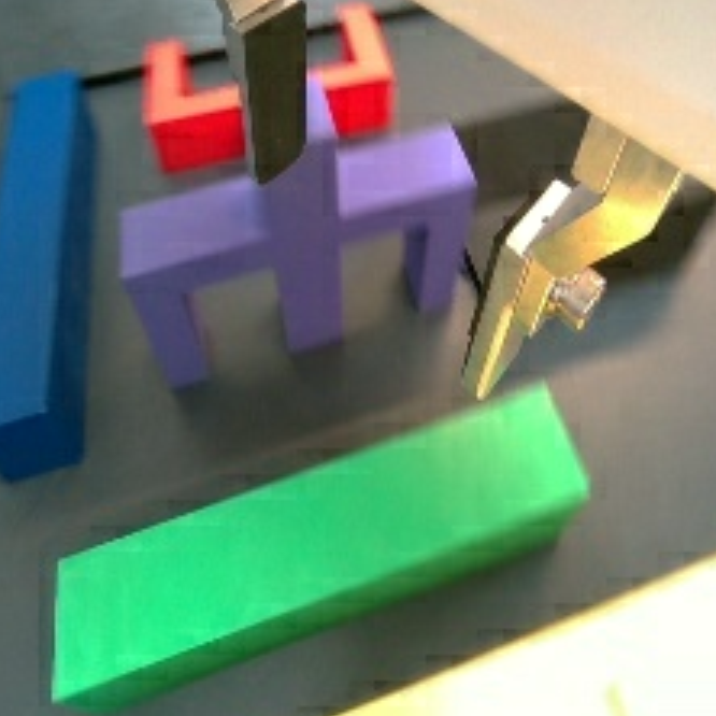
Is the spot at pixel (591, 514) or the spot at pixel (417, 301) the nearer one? The spot at pixel (591, 514)
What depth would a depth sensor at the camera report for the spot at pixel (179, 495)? 0.233 meters
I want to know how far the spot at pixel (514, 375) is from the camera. 0.260 meters
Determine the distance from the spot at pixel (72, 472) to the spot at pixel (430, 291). 0.190 meters
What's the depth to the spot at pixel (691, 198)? 0.248 meters
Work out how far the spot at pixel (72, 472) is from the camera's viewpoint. 0.237 meters
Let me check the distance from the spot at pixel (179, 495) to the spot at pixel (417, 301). 0.143 meters
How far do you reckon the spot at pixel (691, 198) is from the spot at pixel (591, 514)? 0.126 meters
